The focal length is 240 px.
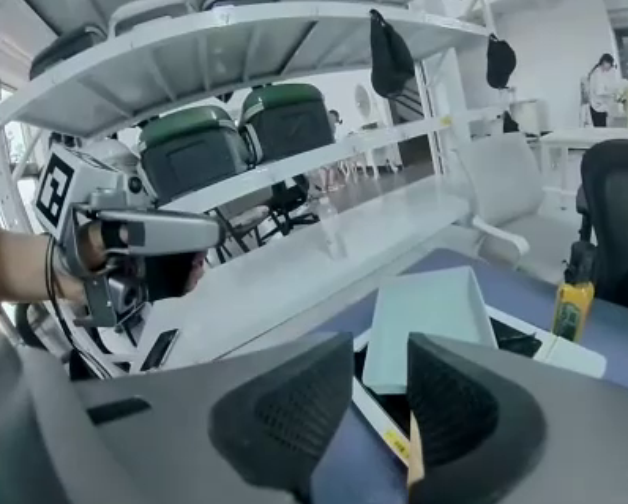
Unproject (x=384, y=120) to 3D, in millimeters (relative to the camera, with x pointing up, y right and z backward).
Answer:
(2120, 1051, -3357)

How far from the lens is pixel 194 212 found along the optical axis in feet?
1.845

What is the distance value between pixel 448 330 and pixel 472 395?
29.4 cm

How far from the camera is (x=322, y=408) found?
95mm

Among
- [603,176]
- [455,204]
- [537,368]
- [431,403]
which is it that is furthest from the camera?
[455,204]

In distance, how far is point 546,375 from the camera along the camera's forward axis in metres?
0.050

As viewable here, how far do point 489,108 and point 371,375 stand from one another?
1.267m

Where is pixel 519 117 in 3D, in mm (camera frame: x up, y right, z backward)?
(2559, 3820, -2953)

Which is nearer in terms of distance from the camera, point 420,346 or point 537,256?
point 420,346

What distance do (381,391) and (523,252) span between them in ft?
2.365

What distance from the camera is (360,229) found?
3.411ft

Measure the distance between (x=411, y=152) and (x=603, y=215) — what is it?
169.57 inches

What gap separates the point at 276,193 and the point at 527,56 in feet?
16.508

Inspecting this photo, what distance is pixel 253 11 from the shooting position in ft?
1.469

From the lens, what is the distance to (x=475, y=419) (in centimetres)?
6.1

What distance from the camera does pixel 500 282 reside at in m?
0.436

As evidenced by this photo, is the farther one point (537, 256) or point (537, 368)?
point (537, 256)

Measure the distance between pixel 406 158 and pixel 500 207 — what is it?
3518 mm

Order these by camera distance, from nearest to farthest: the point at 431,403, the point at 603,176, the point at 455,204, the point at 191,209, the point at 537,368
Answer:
the point at 537,368 → the point at 431,403 → the point at 603,176 → the point at 191,209 → the point at 455,204

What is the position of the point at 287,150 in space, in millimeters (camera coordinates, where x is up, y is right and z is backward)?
(320, -94, -741)

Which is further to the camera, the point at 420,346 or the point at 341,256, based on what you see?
the point at 341,256

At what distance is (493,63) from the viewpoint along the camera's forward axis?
2.395ft

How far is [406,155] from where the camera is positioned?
3.892 m
